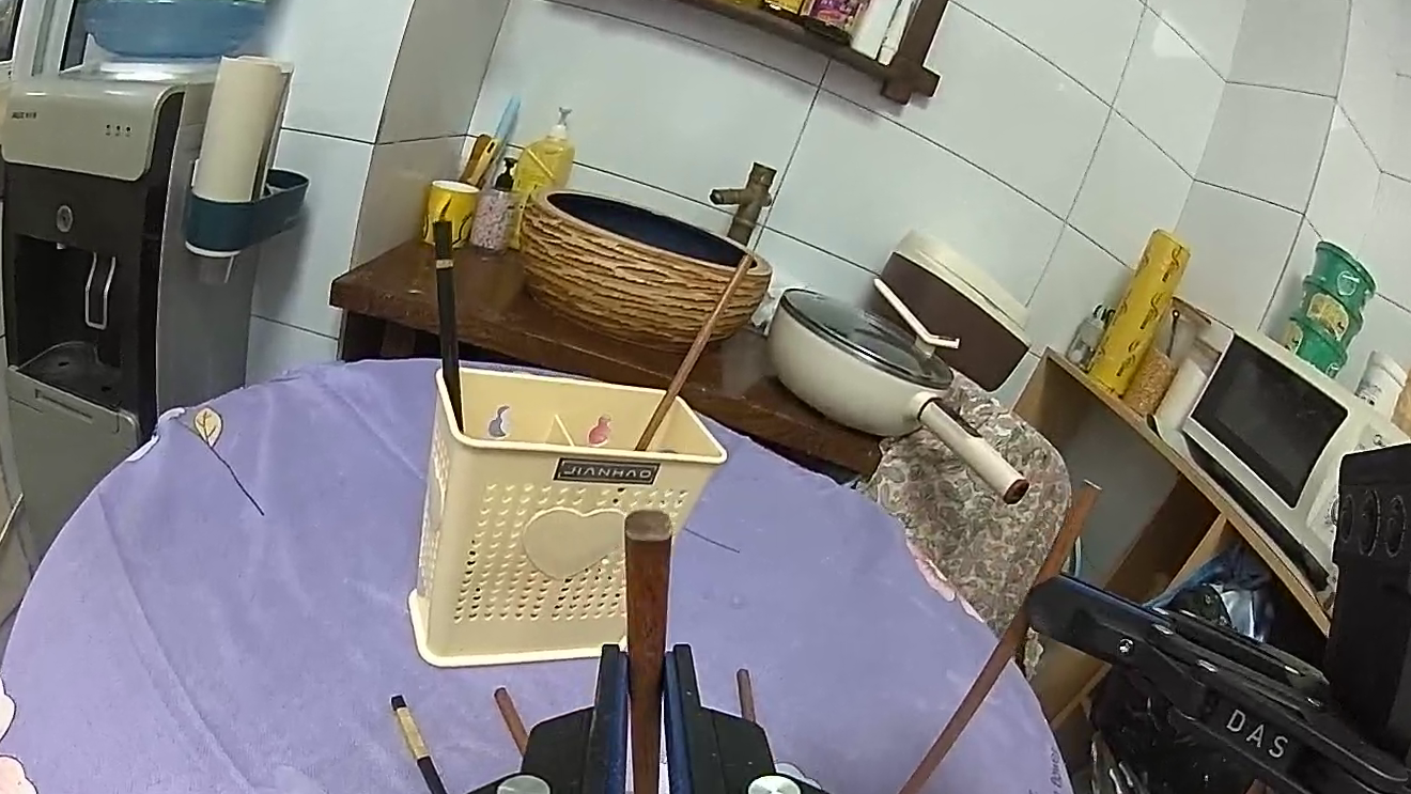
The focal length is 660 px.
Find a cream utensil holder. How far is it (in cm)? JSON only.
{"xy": [557, 511], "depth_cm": 31.5}
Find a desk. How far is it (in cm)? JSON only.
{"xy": [215, 660], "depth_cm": 29.3}
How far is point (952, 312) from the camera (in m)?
0.980
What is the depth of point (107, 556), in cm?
30.7
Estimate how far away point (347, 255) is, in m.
0.826
